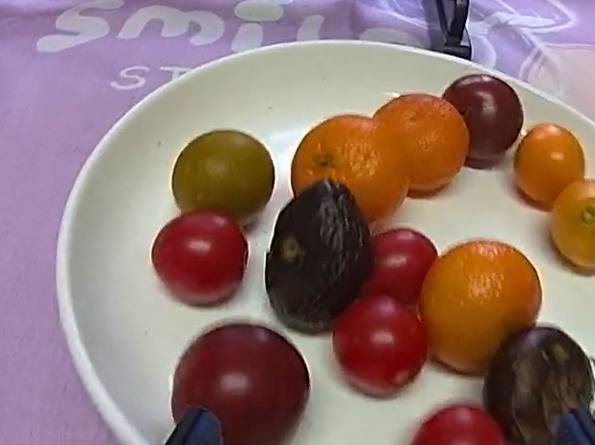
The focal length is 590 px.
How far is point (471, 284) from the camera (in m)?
0.183
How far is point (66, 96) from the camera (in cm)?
26.3
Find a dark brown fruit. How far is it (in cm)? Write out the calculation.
Position in the image: (323, 241)
Edge pixels: (300, 330), (341, 183)
Size in the image = √((341 - 300)² + (330 - 183)²) = 153 px
Actual size ≈ 4.9 cm
Distance = focal length × actual size / size in the image = 590 × 4.9 / 153 = 18.9 cm
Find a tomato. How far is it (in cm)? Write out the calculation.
Position in the image: (199, 250)
Edge pixels: (187, 303), (210, 211)
Size in the image = √((210 - 187)² + (303 - 211)²) = 95 px
Actual size ≈ 3.2 cm
Distance = focal length × actual size / size in the image = 590 × 3.2 / 95 = 19.9 cm
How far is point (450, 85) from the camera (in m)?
0.296
